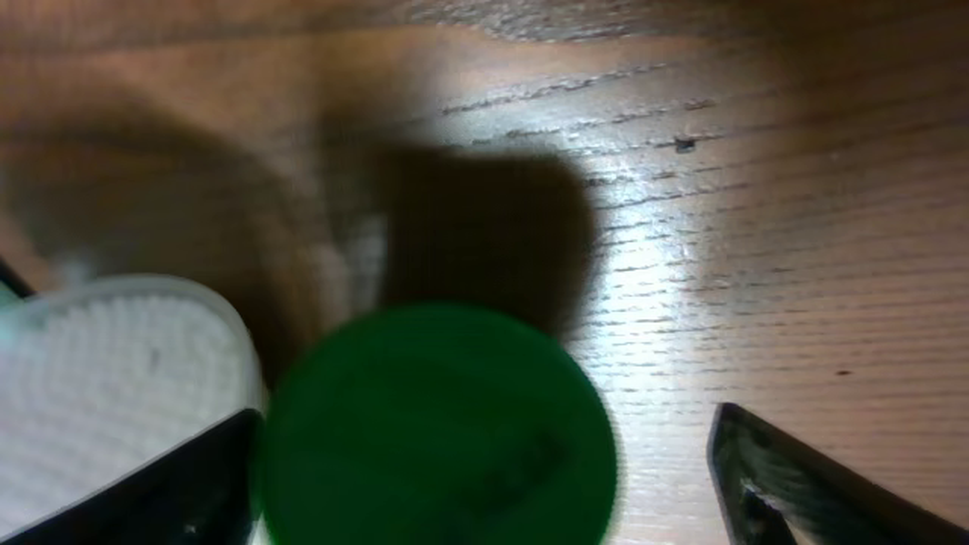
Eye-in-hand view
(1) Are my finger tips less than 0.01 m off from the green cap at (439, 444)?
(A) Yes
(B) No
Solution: B
